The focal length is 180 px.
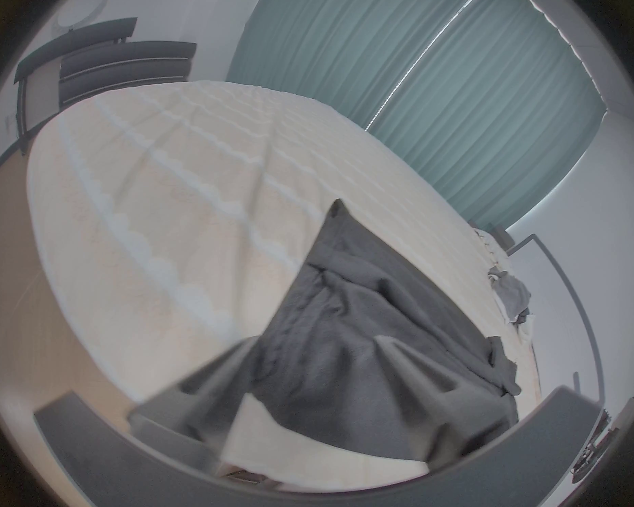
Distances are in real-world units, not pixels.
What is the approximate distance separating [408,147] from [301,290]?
167.6 cm

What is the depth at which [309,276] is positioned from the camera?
147 millimetres

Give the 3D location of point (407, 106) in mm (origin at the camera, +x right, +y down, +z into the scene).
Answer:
(743, -1195, 1074)

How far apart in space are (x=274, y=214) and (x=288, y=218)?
0.01 metres

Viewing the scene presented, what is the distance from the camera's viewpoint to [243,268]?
0.12 meters

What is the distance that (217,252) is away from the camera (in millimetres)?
117

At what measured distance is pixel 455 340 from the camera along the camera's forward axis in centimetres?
18.2

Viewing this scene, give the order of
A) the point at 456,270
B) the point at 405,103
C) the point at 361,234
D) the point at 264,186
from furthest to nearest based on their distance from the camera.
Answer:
the point at 405,103, the point at 456,270, the point at 361,234, the point at 264,186

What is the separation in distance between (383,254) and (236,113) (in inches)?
14.77

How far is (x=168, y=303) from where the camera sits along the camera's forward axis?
8.3cm

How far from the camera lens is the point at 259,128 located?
0.875 feet

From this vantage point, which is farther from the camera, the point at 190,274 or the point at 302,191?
the point at 302,191

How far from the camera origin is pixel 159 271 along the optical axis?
0.09 m

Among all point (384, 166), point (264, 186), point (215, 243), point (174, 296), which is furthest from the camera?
point (384, 166)

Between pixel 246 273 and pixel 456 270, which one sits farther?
pixel 456 270

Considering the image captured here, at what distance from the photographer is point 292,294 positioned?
0.13 metres

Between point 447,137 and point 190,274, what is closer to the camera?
point 190,274

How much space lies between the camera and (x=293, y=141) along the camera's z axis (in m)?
0.29

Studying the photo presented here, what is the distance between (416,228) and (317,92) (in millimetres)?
1665

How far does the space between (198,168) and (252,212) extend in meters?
0.08

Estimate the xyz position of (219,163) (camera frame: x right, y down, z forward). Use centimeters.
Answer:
(-10.8, -10.0, 16.7)

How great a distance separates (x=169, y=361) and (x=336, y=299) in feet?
0.40

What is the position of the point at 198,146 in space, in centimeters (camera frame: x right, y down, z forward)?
(-14.2, -12.9, 16.6)
